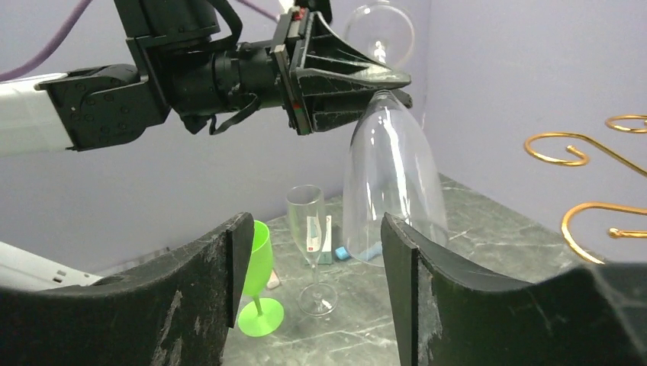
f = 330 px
Work out how far left or right the stem seen at x=257, y=299 is from the claw. Give it in millimeters.
left by 107 millimetres

How far ahead along the tool axis is the stem seen at x=257, y=299 from the TCP (millimeters)?
approximately 108 millimetres

